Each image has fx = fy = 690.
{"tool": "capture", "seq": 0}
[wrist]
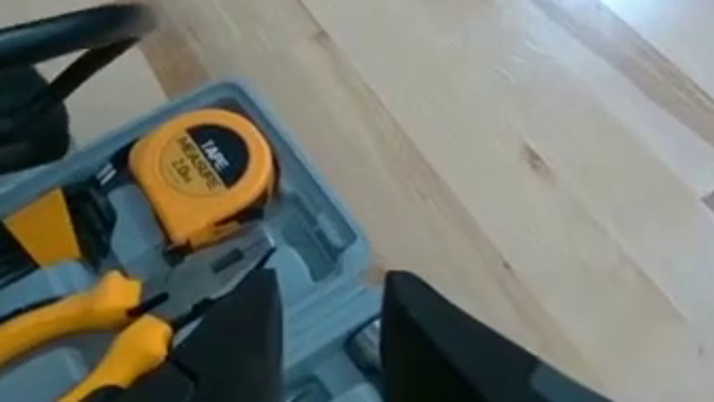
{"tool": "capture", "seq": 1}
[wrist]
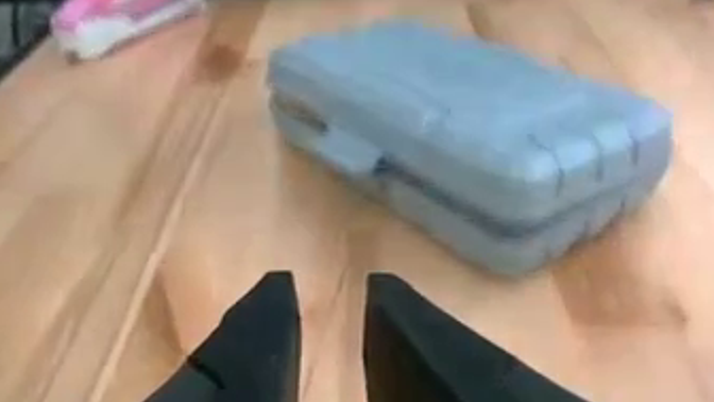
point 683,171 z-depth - 391mm.
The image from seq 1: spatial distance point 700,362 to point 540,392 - 236mm.
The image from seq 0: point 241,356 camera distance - 76mm.
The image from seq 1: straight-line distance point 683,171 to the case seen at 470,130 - 151mm.
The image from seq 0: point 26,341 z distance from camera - 260mm.
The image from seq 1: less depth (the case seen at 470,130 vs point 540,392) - Point 540,392.
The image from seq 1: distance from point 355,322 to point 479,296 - 55mm.
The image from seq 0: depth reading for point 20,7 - 390mm.
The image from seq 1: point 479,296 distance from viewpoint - 308mm.
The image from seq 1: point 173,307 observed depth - 305mm.
